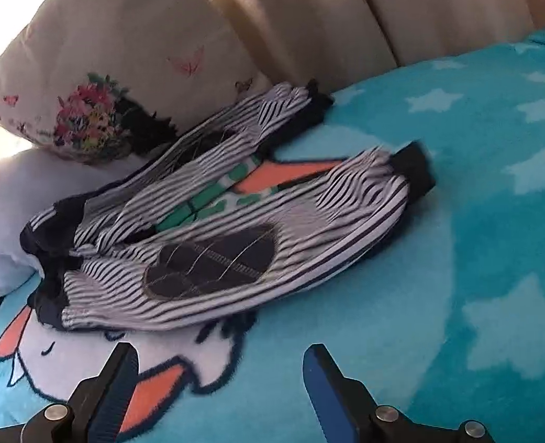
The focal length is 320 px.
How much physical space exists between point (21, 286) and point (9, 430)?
53.9cm

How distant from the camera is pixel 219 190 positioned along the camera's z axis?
0.31 meters

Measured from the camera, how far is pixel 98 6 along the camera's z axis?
0.24 metres

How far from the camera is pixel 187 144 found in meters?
0.38

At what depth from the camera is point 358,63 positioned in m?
0.39

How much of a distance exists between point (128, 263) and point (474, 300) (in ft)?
0.81

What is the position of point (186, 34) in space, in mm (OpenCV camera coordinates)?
(-83, -206, 297)

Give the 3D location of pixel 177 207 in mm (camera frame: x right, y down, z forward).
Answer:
(-92, -15, 302)

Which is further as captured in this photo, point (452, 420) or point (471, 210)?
point (471, 210)

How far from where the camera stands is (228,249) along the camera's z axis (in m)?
0.21

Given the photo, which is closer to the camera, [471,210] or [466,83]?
[471,210]

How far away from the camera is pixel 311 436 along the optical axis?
11.4cm

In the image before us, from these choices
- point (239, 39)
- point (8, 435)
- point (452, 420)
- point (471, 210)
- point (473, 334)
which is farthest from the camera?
point (239, 39)

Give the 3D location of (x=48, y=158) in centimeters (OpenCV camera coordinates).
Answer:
(-31.9, -10.4, 38.1)

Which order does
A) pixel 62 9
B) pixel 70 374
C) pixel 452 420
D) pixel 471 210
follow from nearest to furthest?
pixel 452 420
pixel 471 210
pixel 70 374
pixel 62 9

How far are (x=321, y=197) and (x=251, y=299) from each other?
0.09 meters

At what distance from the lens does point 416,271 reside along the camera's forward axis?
0.506ft

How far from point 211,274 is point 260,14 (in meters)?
0.33

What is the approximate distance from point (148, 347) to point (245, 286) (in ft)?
0.28

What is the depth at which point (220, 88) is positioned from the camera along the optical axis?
1.160 ft

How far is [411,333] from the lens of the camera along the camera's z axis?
13.1 cm

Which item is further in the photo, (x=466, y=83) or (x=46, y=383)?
(x=466, y=83)

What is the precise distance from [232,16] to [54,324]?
1.347ft
